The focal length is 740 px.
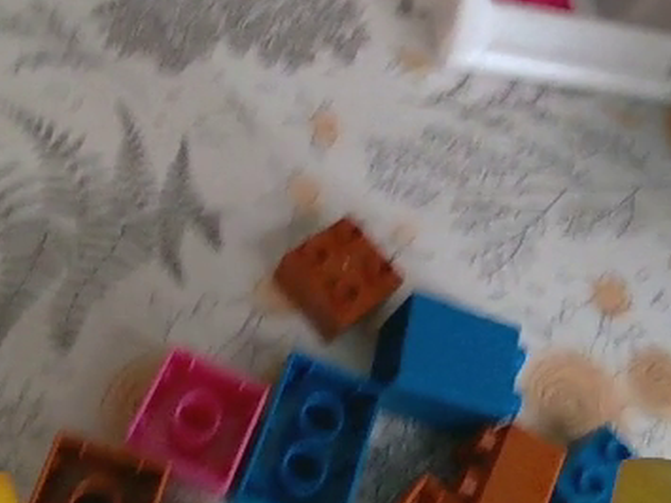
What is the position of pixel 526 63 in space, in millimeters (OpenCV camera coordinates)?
(80, -79, 311)

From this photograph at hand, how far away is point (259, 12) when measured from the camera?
1.056ft

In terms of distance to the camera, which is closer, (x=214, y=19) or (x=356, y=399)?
(x=356, y=399)

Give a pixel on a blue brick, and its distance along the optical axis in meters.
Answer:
(314, 441), 0.220 meters

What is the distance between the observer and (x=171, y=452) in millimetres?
206

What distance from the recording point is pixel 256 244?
0.877ft

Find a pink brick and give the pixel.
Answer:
(195, 420)

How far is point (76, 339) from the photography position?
23.2 centimetres

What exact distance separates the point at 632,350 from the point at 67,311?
0.699 feet

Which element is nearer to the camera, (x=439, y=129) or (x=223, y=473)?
(x=223, y=473)

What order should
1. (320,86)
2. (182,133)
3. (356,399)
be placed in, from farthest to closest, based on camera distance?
1. (320,86)
2. (182,133)
3. (356,399)

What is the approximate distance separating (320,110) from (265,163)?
0.125 feet

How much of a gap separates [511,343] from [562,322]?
0.058m

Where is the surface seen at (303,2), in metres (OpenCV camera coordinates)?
(-0.015, -0.113, 0.332)

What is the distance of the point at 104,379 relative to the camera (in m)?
0.229

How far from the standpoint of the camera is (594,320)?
297mm

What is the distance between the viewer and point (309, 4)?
0.333 metres

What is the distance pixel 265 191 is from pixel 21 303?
0.096m

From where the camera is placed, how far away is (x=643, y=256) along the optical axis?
0.321m
